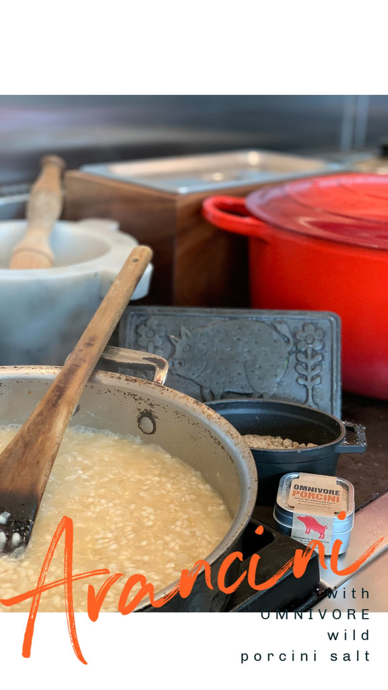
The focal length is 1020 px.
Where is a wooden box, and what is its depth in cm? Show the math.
Position in the image: (170, 238)
Endpoints: (67, 172), (248, 297)
Span in the image = √((248 − 67)² + (297 − 172)²) = 220 px
Actual span ≈ 23.8 cm
Distance from the camera = focal length × actual span / span in the image = 1020 × 23.8 / 220 = 110.3 cm
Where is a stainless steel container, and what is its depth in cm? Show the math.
Position in the image: (211, 170)
Endpoints: (85, 172), (337, 166)
Span in the image = √((337 − 85)² + (172 − 166)²) = 252 px
Actual span ≈ 31.5 cm
Distance from the camera = focal length × actual span / span in the image = 1020 × 31.5 / 252 = 127.5 cm
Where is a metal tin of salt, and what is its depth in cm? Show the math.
Position in the image: (312, 517)
Endpoints: (276, 500), (352, 526)
Span in the image = √((352 − 276)² + (526 − 500)²) = 80 px
Actual span ≈ 6.2 cm
Distance from the camera = focal length × actual span / span in the image = 1020 × 6.2 / 80 = 79.0 cm
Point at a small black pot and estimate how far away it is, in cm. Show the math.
Position in the image: (293, 430)
Endpoints: (209, 406), (363, 451)
Span in the image = √((363 − 209)² + (451 − 406)²) = 160 px
Actual span ≈ 13.5 cm
Distance from the camera = focal length × actual span / span in the image = 1020 × 13.5 / 160 = 86.1 cm
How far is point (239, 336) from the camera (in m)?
0.937
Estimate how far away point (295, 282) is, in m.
0.984
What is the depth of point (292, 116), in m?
1.640
